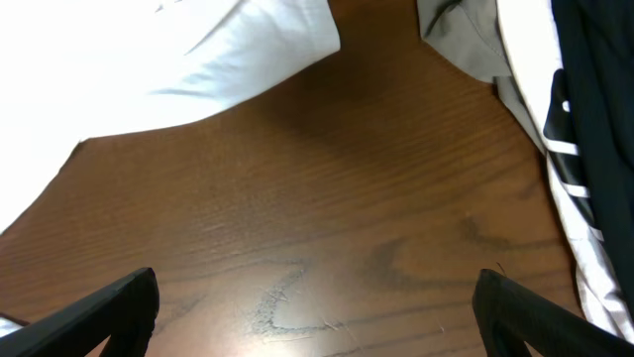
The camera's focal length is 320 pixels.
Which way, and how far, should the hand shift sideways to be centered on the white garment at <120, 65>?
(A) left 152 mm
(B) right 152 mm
A
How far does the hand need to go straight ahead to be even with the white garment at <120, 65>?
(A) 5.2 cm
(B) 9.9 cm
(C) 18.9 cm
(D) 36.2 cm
C
